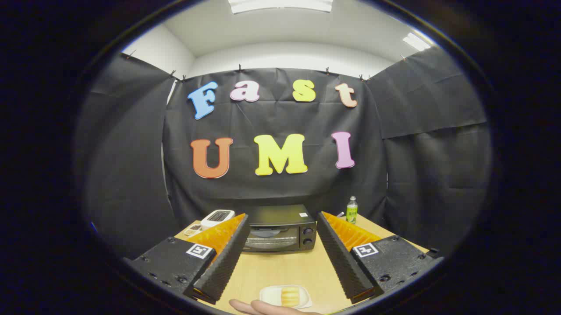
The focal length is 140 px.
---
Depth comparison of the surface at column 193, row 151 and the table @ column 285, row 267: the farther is the surface at column 193, row 151.
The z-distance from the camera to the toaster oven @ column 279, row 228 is 46.2 cm.
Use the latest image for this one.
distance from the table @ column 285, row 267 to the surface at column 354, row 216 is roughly 46.6 cm
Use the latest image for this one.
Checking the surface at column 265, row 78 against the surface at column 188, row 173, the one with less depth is the surface at column 188, row 173.
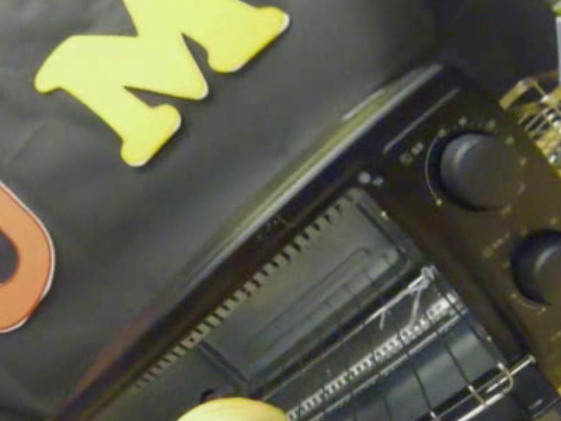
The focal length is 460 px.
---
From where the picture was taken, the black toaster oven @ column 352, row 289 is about 40.8 cm away.
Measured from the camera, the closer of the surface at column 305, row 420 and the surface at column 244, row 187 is the surface at column 305, row 420.
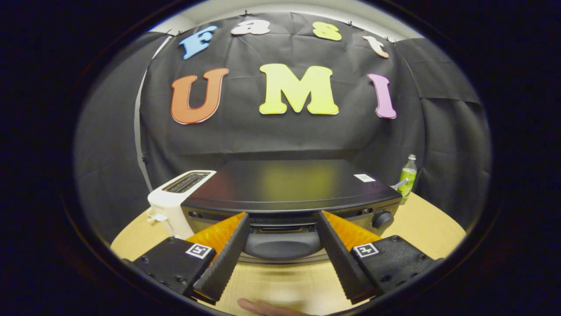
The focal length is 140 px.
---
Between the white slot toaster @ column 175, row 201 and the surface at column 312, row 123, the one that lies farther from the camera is the surface at column 312, row 123.
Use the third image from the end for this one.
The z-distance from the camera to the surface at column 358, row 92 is 105.1 cm.
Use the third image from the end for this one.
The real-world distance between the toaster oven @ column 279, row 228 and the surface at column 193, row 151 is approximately 83.6 cm.
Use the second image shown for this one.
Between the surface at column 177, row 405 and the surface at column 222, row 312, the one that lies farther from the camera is the surface at column 177, row 405.
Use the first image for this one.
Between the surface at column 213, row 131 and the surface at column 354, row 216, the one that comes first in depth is the surface at column 354, row 216.
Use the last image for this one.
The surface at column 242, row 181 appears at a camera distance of 23.6 cm.
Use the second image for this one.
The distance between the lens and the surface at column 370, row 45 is 60.0 cm.
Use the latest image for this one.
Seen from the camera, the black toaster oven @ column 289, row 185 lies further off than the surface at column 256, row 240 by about 10.2 cm.
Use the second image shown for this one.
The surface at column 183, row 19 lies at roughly 65.2 cm from the camera.
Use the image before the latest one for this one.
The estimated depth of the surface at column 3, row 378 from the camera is 68.6 cm.
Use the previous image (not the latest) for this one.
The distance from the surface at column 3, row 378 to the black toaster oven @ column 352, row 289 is 69.2 cm.
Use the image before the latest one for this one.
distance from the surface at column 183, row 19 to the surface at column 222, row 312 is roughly 61.6 cm
